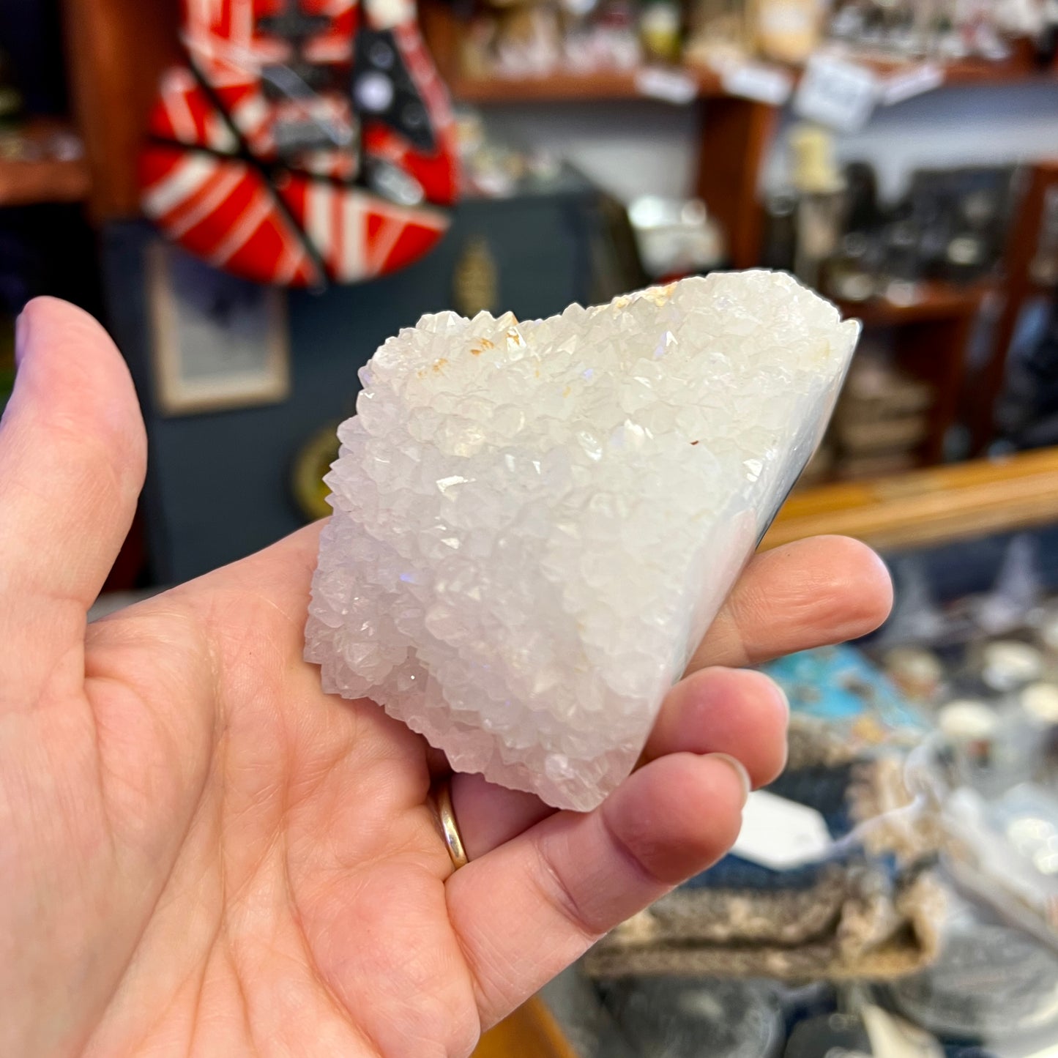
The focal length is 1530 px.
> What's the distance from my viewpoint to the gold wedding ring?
Approx. 25.2 cm.
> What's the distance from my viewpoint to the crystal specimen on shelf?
Approx. 23.3 cm.
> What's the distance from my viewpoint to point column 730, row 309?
Approx. 26.0 cm.
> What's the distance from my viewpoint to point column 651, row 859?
Approx. 22.5 cm.
